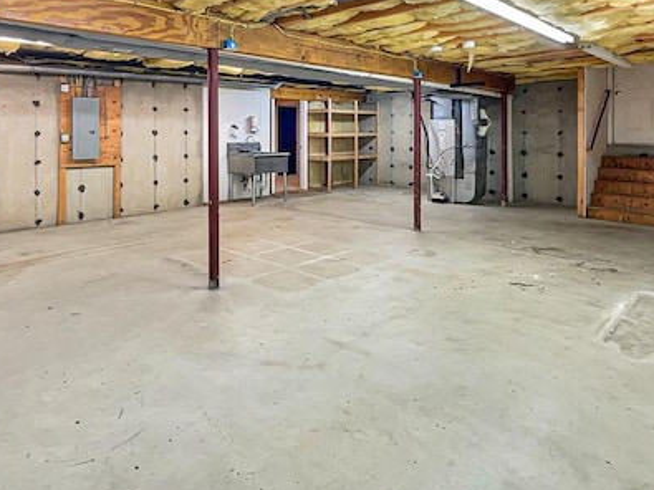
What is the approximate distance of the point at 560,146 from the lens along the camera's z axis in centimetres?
952

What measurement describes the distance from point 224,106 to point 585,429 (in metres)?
7.69

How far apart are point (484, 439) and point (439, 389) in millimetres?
409

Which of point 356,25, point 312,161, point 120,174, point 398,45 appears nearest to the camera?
point 356,25

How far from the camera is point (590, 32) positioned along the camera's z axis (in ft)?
17.4

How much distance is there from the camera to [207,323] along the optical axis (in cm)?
326

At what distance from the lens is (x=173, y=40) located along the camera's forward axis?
389 cm

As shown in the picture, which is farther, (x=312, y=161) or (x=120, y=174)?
(x=312, y=161)

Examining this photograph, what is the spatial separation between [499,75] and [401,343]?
6819 mm

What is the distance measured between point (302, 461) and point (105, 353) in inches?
55.2

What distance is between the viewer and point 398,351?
2928mm

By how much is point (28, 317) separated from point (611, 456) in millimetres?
3214

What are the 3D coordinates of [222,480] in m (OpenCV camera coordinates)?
(-0.36, 0.79, 1.79)

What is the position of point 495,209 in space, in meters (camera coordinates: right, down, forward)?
(2.64, -0.58, 8.70)

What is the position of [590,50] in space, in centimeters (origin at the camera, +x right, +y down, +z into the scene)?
(284, -214, 599)

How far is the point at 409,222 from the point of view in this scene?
7213 mm

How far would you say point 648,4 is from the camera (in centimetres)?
433

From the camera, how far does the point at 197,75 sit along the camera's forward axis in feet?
24.6

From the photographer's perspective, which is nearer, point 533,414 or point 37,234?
point 533,414

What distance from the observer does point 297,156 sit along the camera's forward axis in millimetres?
10806

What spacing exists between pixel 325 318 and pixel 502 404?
129cm

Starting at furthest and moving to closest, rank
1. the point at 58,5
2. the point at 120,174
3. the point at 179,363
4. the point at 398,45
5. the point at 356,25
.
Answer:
the point at 120,174, the point at 398,45, the point at 356,25, the point at 58,5, the point at 179,363

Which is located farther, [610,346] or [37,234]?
[37,234]
